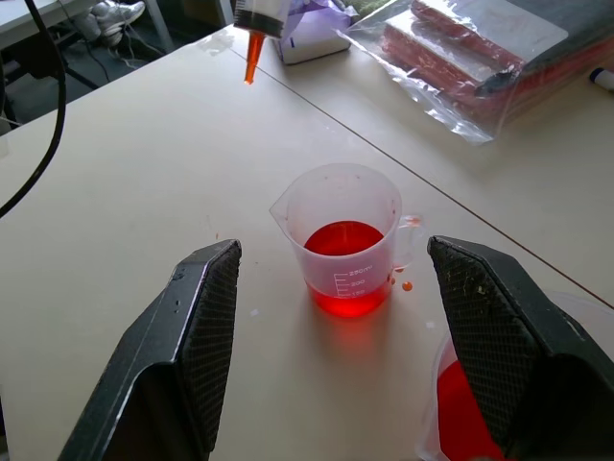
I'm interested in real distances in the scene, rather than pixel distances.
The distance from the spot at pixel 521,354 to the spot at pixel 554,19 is 42.1 centimetres.
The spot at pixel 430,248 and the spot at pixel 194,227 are 28.0 centimetres apart.
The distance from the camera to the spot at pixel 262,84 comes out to 48.0 centimetres.
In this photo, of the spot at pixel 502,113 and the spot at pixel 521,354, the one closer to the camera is the spot at pixel 521,354.
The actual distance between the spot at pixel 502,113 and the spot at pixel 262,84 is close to 28.2 centimetres.
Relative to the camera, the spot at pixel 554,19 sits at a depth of 35.5 centimetres.
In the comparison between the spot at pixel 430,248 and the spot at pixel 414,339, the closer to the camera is the spot at pixel 430,248.
